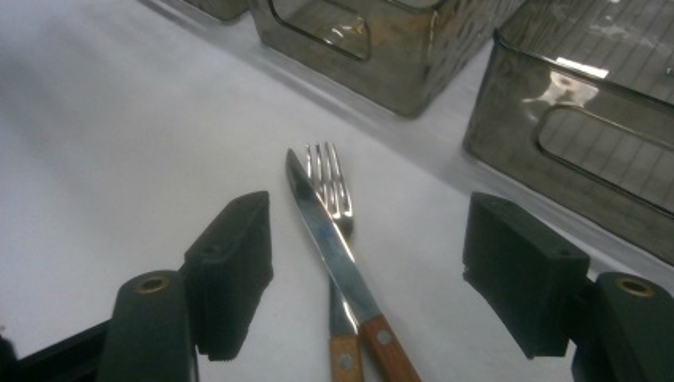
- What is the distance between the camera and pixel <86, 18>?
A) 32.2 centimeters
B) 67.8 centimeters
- A) 32.2 centimeters
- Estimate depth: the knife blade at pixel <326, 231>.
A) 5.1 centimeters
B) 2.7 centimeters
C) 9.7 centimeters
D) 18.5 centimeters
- D) 18.5 centimeters
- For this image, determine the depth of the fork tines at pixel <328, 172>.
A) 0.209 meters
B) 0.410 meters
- A) 0.209 meters
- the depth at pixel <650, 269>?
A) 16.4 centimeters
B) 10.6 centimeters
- A) 16.4 centimeters
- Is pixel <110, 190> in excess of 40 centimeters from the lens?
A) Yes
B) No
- B) No
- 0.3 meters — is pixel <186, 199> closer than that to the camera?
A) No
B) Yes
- B) Yes
